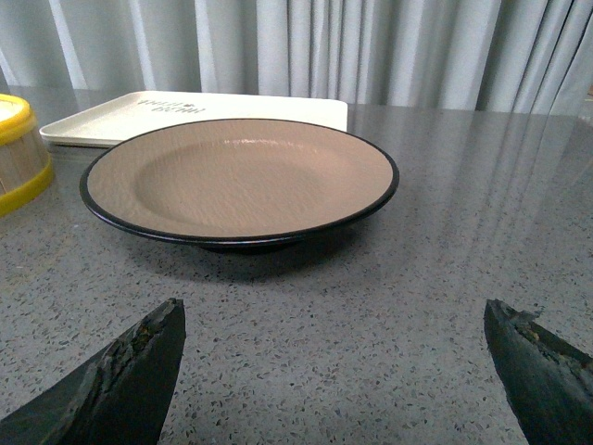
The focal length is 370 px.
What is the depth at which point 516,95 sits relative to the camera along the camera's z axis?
64.3 cm

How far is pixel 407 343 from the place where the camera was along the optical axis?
7.45 inches

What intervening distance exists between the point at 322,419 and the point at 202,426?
0.163ft

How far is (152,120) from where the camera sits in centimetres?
55.6

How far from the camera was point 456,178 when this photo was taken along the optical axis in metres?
0.385

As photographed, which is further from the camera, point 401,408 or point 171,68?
point 171,68

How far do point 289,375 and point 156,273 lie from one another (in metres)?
0.114

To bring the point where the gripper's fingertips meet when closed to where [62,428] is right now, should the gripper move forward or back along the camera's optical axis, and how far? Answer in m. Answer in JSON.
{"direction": "back", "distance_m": 0.042}

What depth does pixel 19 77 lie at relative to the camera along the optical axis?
761 mm

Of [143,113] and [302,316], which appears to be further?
[143,113]

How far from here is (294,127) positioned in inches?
13.84

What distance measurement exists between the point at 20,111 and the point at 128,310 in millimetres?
231

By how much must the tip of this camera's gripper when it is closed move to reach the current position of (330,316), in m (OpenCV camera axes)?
(0.011, 0.027, 0.105)

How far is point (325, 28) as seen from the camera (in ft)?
2.028

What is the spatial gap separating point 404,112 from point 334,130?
342 mm

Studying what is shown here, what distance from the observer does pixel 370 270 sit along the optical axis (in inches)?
9.56

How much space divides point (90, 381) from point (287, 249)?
19.6 centimetres

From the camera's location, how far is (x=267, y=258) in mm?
251

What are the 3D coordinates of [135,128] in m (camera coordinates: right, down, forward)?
(-0.227, -0.139, 0.518)

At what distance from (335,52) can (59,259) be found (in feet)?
1.846

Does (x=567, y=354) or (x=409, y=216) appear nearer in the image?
(x=567, y=354)

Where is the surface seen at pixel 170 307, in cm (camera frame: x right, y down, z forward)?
(-3.2, 2.0, 9.2)

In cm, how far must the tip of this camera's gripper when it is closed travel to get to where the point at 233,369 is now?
9.4

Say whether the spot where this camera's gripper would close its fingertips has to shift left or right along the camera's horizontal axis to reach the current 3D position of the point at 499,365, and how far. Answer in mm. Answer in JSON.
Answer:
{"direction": "right", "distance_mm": 43}

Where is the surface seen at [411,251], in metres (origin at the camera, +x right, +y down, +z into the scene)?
(0.082, 0.018, 0.263)

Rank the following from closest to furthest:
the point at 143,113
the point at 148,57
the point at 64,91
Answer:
the point at 143,113
the point at 148,57
the point at 64,91

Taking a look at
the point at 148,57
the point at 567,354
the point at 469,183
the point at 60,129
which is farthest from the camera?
the point at 148,57
